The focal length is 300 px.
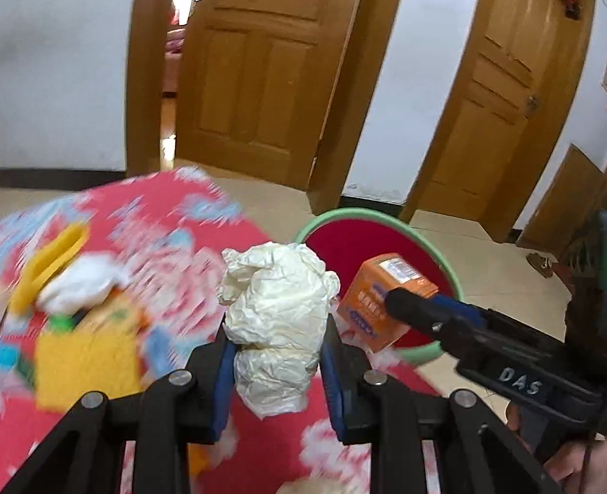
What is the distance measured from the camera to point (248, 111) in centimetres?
136.7

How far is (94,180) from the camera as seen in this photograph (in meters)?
1.11

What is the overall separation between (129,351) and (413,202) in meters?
1.51

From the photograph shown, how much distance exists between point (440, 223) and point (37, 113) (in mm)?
2251

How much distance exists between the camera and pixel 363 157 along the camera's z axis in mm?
1280

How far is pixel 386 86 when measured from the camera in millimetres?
1071

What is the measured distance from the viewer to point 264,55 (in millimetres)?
1185

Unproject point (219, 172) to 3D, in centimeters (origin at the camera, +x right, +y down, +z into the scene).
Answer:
(-44.8, -40.0, 154.2)

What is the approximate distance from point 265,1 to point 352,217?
1228mm

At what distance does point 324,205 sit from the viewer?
1.41 meters

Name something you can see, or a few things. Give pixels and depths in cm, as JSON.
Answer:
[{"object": "yellow sponge", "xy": [86, 368], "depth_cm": 14.0}, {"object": "red floral tablecloth", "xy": [167, 252], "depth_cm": 28.1}]

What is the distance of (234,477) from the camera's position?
0.482 feet

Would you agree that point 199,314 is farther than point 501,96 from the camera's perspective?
No

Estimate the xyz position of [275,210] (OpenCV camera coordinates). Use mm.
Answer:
(-130, -167, 1386)

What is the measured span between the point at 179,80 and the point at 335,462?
163.7cm

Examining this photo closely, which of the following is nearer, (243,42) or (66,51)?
(66,51)

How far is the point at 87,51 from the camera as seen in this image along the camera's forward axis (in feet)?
2.45

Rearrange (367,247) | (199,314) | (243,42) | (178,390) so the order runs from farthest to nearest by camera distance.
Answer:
1. (243,42)
2. (367,247)
3. (199,314)
4. (178,390)
